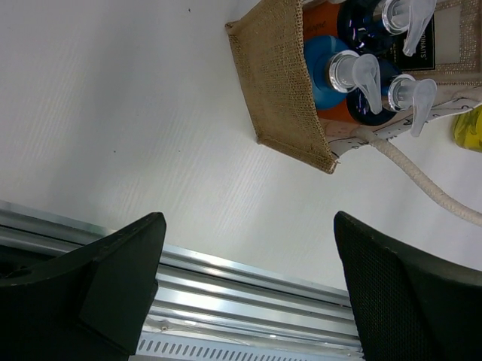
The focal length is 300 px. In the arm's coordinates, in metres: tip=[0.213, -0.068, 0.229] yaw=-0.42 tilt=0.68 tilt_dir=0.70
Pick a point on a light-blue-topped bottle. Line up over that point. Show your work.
Light-blue-topped bottle: pixel (339, 71)
Going straight down, the gripper lands at: (187, 151)
Gap right in the image ≈ 0.083 m
Gap up in the image ≈ 0.077 m
Image right, in the arm's axes = (cos(yaw), sin(yaw)) = (cos(-0.42), sin(-0.42)) = (0.913, -0.408)
Image up, in the arm's axes = (-sin(yaw), cos(yaw)) = (0.408, 0.913)
Move = gap right × image right + gap up × image up = 0.083 × (0.913, -0.408) + 0.077 × (0.408, 0.913) = (0.107, 0.036) m
New position = tip + move = (0.213, -0.068) + (0.107, 0.036) = (0.320, -0.032) m
Distance to move = √(0.107² + 0.036²) = 0.113 m
Lined up before the move (within 0.02 m)? 0.113 ≥ 0.02, so no
